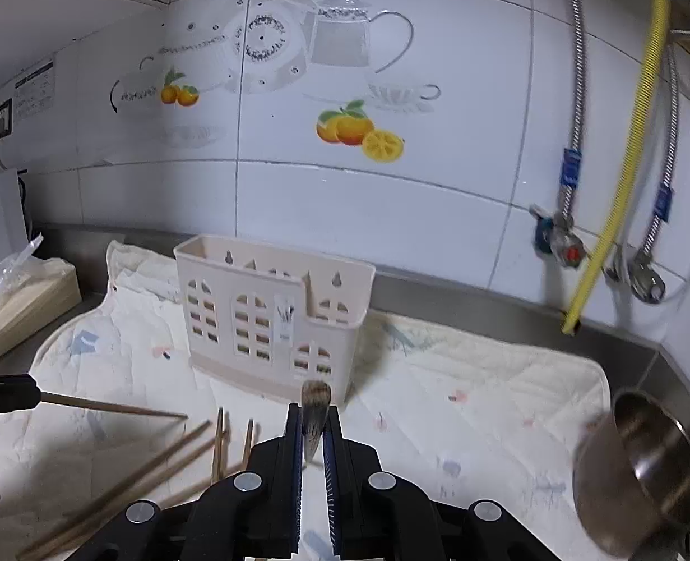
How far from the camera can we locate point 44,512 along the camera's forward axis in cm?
15.4

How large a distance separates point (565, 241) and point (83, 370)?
559mm

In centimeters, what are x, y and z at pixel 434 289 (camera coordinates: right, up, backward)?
(10.5, -0.9, -39.7)

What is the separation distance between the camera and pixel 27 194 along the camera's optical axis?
0.492m

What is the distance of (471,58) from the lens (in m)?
0.306

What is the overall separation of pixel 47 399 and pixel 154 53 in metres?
0.454

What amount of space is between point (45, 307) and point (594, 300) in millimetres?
803

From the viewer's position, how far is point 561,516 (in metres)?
0.230

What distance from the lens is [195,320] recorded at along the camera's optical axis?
0.340m

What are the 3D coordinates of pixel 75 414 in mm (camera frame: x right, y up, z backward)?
(-283, -133, -261)

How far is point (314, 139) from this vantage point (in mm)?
379

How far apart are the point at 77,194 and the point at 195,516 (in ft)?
2.114

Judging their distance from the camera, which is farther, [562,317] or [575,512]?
[562,317]

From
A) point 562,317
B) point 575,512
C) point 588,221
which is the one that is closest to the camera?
point 575,512

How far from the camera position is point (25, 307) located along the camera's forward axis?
0.353 meters

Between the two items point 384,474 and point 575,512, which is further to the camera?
point 575,512

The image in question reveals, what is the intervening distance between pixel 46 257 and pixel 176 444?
55.0 cm

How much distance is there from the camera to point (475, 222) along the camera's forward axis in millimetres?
380

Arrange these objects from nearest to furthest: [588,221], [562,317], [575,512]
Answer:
[575,512] → [588,221] → [562,317]

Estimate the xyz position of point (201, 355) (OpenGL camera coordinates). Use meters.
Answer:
(-0.161, -0.083, -0.359)

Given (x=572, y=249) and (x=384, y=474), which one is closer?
(x=384, y=474)

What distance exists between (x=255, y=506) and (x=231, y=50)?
45.9 centimetres

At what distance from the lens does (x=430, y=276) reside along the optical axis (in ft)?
1.354
